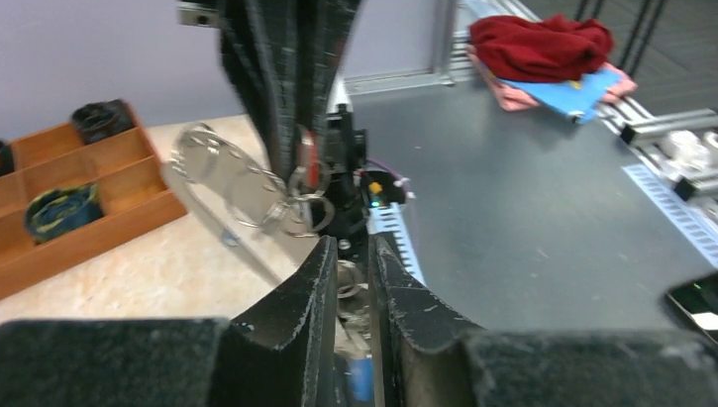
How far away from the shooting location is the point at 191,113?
798mm

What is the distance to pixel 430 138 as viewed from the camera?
0.69 metres

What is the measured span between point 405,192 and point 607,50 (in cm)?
46.8

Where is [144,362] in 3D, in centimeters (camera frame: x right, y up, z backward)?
(-1.6, -1.2, -3.2)

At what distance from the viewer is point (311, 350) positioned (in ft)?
0.23

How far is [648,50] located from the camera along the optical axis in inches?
98.30

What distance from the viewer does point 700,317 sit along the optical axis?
453mm

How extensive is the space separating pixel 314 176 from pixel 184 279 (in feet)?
1.35

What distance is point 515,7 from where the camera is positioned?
3.345 feet

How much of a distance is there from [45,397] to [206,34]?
30.11 inches

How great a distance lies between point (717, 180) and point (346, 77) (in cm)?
59.3

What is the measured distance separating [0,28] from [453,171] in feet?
2.36

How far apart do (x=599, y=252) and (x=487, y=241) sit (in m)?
0.13

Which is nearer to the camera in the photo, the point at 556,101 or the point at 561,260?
the point at 561,260

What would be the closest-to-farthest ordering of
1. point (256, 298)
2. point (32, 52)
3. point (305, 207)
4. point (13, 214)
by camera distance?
point (305, 207), point (256, 298), point (13, 214), point (32, 52)

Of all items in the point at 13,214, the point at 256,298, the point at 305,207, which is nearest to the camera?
the point at 305,207

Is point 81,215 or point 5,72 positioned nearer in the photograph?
point 81,215

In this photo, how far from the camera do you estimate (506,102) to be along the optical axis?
0.72 m

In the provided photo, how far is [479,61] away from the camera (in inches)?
31.71

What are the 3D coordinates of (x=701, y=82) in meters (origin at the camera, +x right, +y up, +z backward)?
(1.797, 0.635, -2.232)

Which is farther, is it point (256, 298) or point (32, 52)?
point (32, 52)

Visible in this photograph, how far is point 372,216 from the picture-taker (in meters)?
0.57

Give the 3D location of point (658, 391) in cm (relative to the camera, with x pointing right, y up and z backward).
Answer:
(2.2, -1.4, -3.1)
